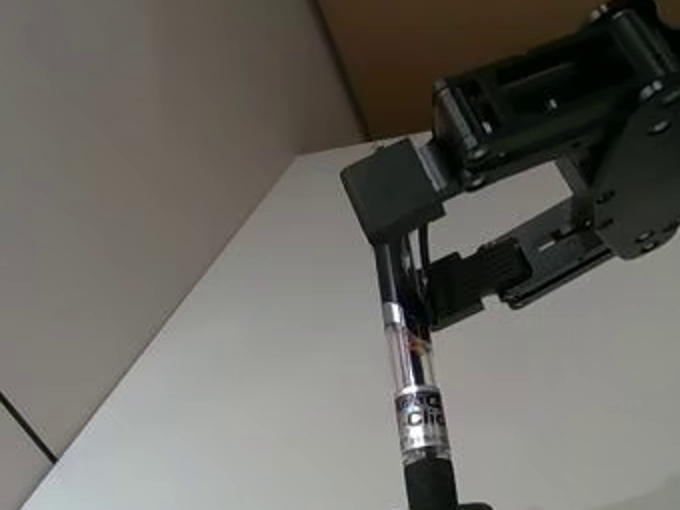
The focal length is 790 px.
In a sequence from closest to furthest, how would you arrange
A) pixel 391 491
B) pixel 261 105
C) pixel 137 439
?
pixel 391 491
pixel 137 439
pixel 261 105

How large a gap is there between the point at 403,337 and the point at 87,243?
459 millimetres

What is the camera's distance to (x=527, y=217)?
2.033ft

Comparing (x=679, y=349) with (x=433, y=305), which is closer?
(x=433, y=305)

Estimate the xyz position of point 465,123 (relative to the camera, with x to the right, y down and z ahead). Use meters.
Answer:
(0.025, -0.026, 0.154)

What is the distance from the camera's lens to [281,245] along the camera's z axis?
0.701 meters

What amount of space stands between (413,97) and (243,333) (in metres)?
0.411

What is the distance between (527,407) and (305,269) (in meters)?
0.263

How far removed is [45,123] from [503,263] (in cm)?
43.7

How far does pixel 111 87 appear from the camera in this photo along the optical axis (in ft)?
2.048

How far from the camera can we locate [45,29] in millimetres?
574

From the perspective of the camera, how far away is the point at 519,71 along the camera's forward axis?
0.159 meters

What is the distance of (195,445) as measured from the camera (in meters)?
0.500

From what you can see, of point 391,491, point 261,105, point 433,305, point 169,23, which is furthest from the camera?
point 261,105

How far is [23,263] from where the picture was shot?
21.39 inches

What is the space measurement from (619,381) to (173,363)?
0.323 metres

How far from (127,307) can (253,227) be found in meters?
0.163

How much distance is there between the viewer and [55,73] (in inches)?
22.83

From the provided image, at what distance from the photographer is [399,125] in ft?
3.033

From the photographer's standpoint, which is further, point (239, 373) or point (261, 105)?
point (261, 105)

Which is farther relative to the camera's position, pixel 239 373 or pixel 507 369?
pixel 239 373

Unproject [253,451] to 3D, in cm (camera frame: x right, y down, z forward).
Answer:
(-5.2, 11.8, 47.8)

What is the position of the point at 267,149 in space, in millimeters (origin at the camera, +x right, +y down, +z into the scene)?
(-72, -107, 805)
